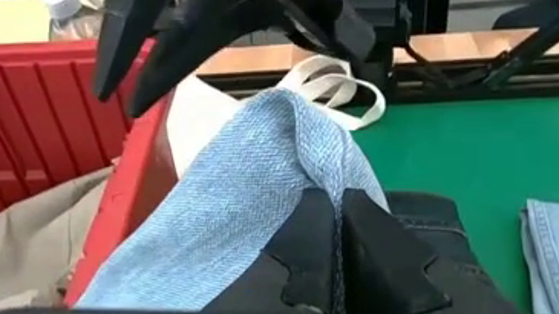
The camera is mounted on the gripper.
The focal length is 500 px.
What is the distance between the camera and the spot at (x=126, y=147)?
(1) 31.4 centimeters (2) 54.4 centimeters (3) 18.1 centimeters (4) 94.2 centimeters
(1)
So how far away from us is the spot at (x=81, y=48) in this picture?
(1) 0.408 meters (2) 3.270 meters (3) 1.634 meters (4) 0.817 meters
(1)
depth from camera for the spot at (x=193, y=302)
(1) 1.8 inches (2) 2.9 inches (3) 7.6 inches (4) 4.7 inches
(4)
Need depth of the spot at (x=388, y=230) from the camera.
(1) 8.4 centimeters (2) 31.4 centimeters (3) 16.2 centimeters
(1)
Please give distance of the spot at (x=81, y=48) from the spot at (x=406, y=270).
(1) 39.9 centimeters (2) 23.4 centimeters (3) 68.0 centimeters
(1)
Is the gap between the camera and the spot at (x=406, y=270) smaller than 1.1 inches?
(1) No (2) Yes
(1)
